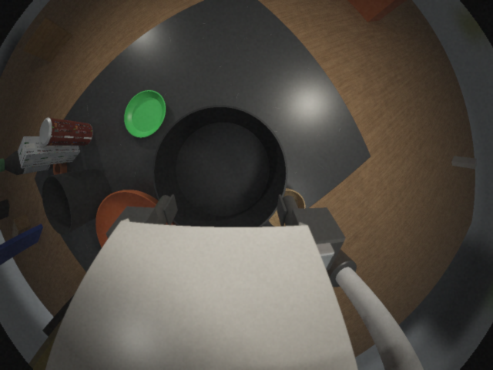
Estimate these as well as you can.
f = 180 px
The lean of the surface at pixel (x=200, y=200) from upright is 90°.
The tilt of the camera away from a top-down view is 11°.
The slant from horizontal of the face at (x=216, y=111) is 87°.
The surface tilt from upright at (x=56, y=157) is 0°.
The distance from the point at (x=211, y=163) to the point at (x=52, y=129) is 326 mm.
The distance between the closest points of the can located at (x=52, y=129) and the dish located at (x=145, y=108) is 108 mm.
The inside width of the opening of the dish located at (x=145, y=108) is 92 mm.
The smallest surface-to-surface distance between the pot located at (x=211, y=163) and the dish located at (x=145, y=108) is 53 mm.
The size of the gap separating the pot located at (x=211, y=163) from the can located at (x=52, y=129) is 227 mm.
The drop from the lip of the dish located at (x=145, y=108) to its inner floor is 11 mm.
